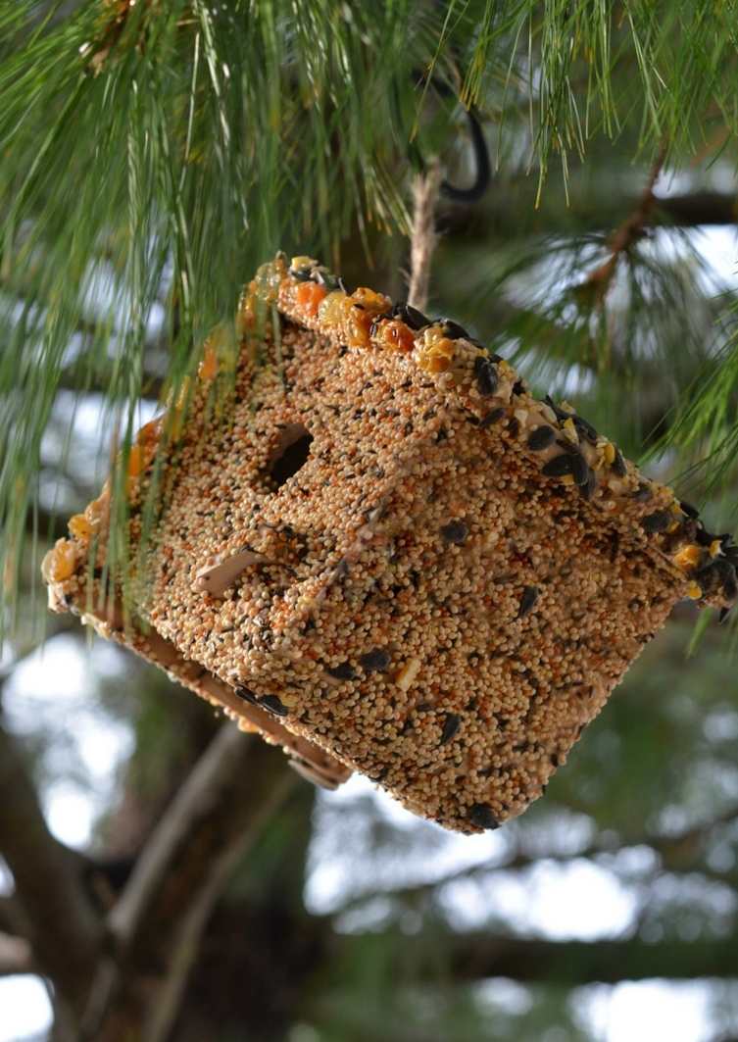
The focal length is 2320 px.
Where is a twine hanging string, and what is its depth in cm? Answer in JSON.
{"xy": [423, 232], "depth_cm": 82.9}
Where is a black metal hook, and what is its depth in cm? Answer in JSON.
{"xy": [476, 149], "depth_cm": 86.3}
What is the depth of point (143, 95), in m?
0.713
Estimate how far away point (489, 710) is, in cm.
75.0
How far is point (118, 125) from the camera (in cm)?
70.4
